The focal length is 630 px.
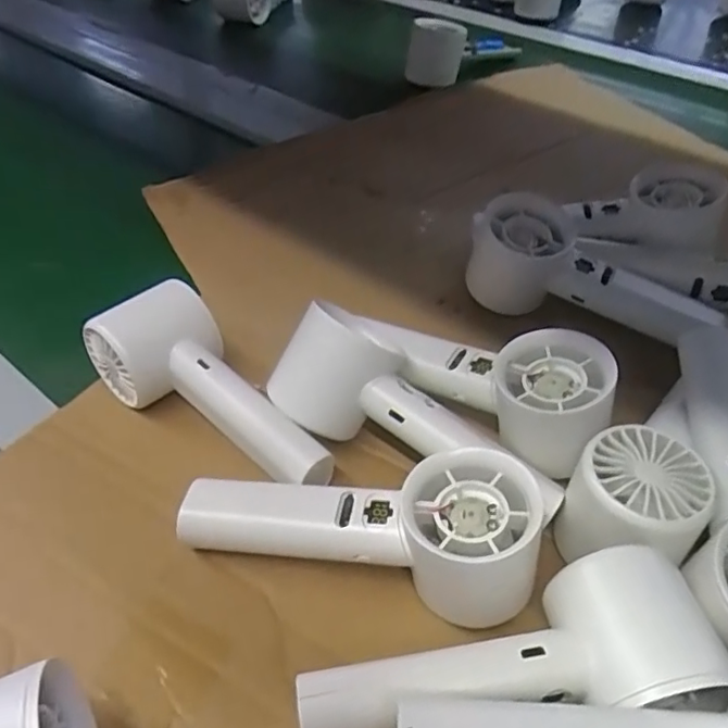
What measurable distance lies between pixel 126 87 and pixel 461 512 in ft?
2.157

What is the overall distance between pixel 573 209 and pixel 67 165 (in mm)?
728

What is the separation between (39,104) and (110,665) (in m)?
0.823

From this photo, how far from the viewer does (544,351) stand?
324mm

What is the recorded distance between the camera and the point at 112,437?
347 mm

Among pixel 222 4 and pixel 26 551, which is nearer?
pixel 26 551

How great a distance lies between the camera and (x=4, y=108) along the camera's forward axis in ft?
2.764

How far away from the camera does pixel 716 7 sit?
33.34 inches

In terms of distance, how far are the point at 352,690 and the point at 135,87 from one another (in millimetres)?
674

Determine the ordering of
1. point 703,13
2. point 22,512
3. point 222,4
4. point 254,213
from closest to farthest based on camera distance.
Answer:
point 22,512
point 254,213
point 703,13
point 222,4

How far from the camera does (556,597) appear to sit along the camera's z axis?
247 millimetres

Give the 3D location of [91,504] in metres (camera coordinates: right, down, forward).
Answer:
(-0.137, 0.071, 0.316)

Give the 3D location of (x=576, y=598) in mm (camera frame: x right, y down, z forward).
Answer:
(82, 90, 242)

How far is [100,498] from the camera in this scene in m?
0.319

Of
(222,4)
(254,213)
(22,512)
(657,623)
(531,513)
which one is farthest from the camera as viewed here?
(222,4)

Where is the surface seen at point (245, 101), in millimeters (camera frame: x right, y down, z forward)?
(-124, -274, 656)

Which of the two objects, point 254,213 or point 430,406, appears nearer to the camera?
point 430,406

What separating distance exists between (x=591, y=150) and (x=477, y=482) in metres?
0.416

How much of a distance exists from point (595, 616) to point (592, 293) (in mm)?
210

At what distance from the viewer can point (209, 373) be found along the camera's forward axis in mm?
334

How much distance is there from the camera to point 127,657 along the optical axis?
10.24 inches

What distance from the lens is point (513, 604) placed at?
0.891ft
